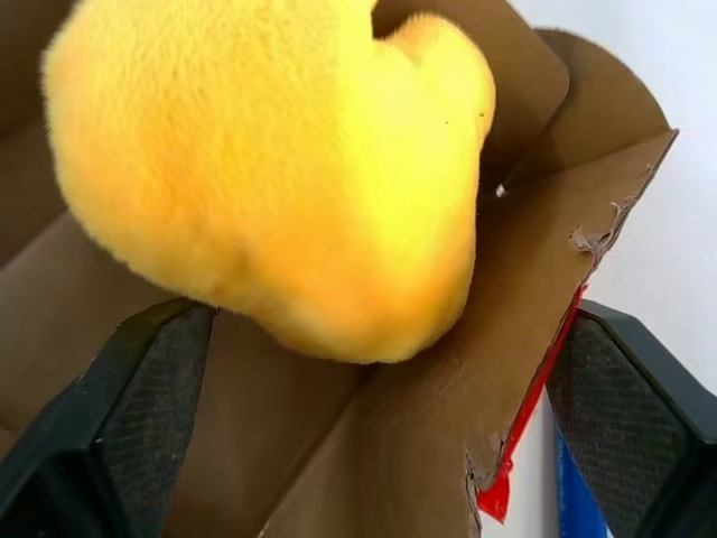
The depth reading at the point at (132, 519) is 2.5 inches.
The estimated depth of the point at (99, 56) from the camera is 2.4 inches.
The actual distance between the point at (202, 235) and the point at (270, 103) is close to 0.9 inches.
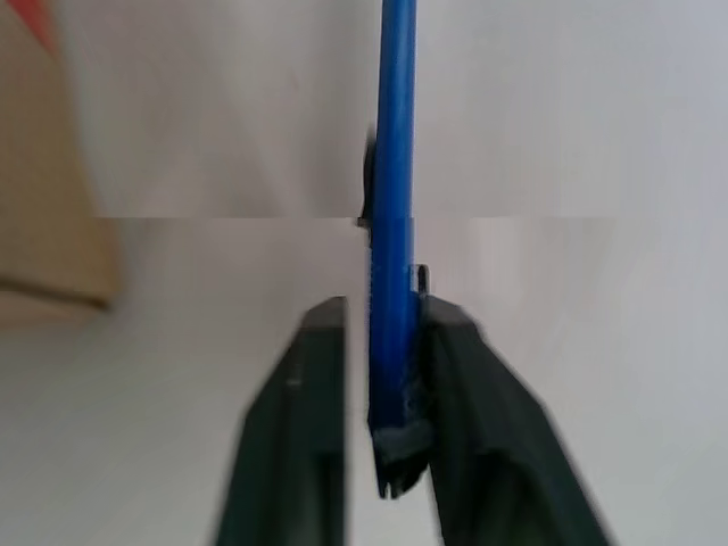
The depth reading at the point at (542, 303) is 4.5 inches.
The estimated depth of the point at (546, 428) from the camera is 2.5 inches.
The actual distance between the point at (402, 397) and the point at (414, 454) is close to 0.4 inches.
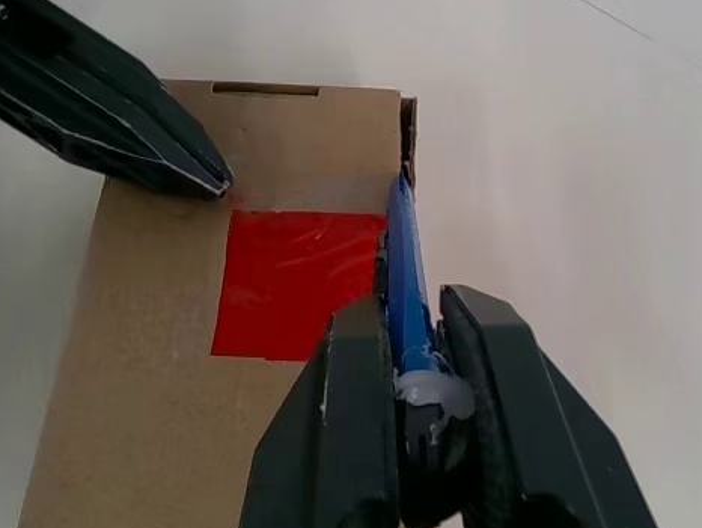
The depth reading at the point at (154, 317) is 5.7 inches.
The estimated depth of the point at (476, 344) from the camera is 3.0 inches.
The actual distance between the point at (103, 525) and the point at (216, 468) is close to 1.0 inches.
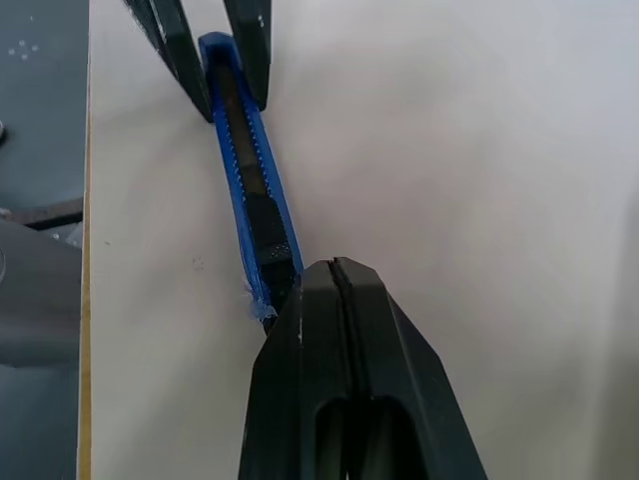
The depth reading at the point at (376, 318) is 2.6 inches.
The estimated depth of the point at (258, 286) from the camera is 3.9 inches.
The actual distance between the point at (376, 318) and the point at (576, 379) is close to 2.7 inches.
